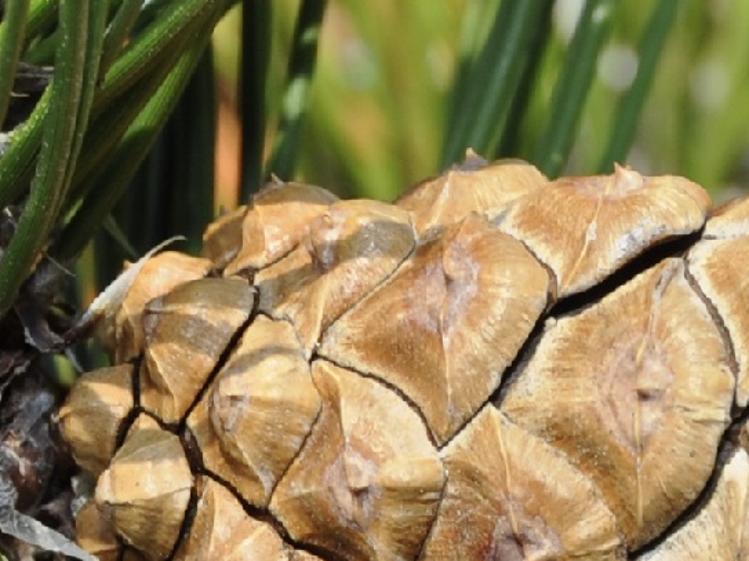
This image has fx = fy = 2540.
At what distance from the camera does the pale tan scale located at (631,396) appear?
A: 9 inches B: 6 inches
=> B: 6 inches
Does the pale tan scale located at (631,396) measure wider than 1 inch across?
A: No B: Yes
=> A: No
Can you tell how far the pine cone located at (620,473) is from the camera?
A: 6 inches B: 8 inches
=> A: 6 inches
